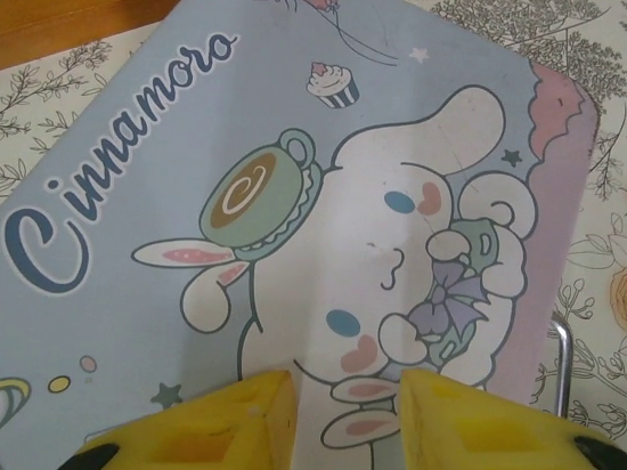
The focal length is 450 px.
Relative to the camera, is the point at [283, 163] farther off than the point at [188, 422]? Yes
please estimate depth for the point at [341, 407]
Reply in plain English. Around 9.8 cm.
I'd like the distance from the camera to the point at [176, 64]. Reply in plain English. That's 11.1 cm.
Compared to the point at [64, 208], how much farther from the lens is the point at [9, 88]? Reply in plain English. The point at [9, 88] is 10.2 cm farther back.
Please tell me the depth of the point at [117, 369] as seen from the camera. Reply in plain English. Roughly 9.5 cm.
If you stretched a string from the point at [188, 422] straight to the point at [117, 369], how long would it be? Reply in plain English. Just about 3.1 cm.
